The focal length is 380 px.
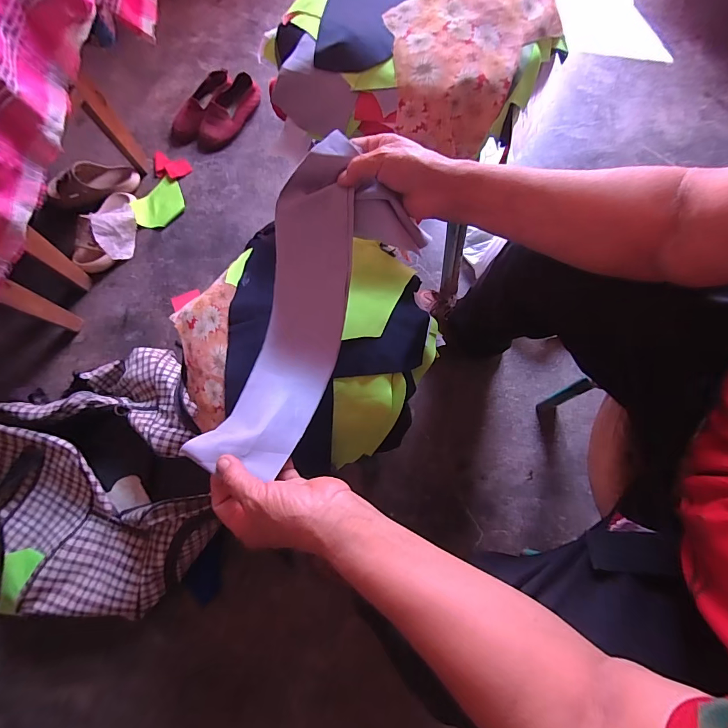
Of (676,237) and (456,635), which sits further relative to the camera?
(676,237)

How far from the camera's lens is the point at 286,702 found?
611 mm

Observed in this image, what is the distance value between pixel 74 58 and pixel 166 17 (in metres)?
0.822

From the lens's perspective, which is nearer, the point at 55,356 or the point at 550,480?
the point at 550,480

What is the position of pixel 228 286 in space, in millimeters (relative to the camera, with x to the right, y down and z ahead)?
(-184, -105, 518)

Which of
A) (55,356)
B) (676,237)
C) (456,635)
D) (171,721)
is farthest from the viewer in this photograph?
(55,356)

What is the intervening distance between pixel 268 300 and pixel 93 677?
2.263 feet

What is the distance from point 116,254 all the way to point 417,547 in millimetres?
945

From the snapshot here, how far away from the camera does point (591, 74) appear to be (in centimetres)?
102.2

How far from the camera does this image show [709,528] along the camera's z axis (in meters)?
0.254

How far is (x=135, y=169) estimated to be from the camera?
95.7 cm

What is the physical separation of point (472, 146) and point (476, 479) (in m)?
0.554

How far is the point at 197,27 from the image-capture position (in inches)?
45.51

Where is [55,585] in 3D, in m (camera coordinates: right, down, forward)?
(-0.513, 0.367, 0.636)

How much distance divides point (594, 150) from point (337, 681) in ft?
4.165

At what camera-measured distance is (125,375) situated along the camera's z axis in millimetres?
756

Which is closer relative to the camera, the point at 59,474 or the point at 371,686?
the point at 371,686

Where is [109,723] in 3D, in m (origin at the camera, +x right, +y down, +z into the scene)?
(-0.404, 0.571, 0.607)

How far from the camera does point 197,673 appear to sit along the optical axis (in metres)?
0.627

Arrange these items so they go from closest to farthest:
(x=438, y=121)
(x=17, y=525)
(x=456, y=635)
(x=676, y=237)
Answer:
(x=456, y=635) < (x=676, y=237) < (x=438, y=121) < (x=17, y=525)

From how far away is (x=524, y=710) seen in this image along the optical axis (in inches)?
8.75

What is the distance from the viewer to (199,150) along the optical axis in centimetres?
100.1

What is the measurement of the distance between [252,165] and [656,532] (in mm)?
1073
